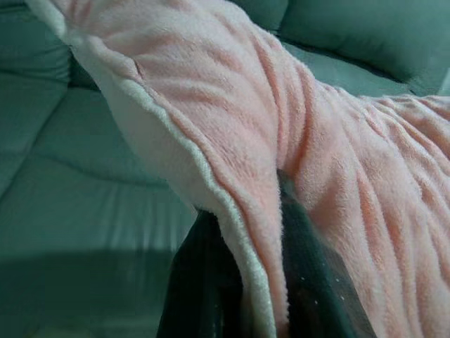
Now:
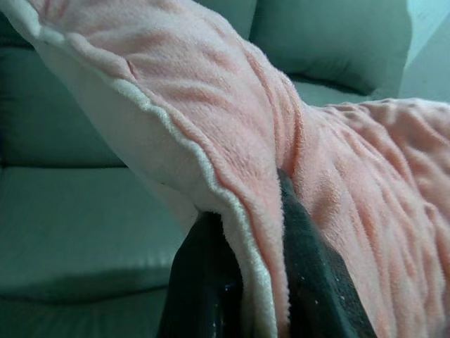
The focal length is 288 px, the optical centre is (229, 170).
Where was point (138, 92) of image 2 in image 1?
moved
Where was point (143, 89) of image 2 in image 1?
moved
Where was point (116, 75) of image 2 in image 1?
moved
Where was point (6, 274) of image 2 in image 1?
[54, 149]
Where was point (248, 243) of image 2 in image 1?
moved
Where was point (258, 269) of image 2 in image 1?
moved
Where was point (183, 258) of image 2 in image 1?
on the gripper
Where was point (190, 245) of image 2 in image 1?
on the gripper
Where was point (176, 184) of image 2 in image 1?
on the gripper
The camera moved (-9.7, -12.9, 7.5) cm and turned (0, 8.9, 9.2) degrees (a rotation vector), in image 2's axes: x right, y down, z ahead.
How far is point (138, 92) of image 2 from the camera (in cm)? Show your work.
Match in image 1: it moved, so can't triangulate
Depth: about 8.2 cm
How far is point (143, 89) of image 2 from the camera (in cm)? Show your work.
Match in image 1: it moved, so can't triangulate
Depth: about 8.2 cm
